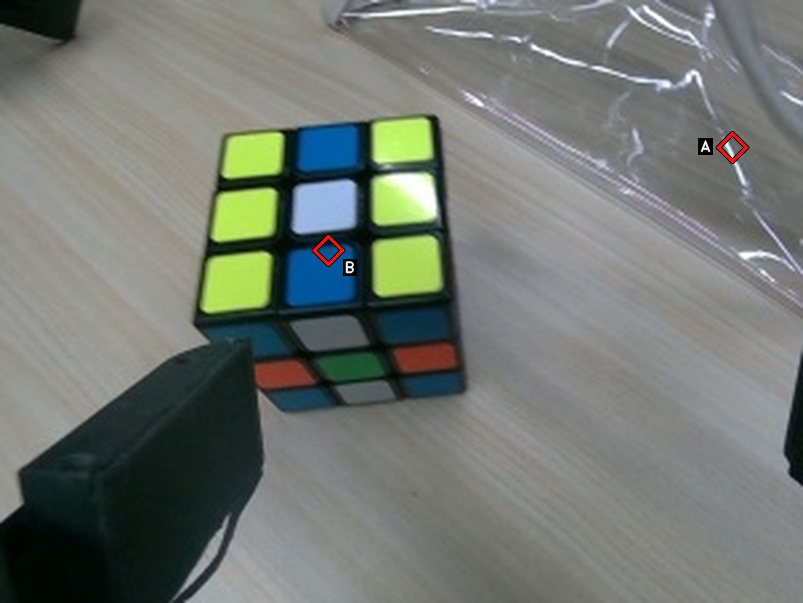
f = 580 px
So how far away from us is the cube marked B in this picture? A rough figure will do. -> 0.13 metres
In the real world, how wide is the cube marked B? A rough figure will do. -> 0.06 metres
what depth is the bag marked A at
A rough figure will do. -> 0.21 metres
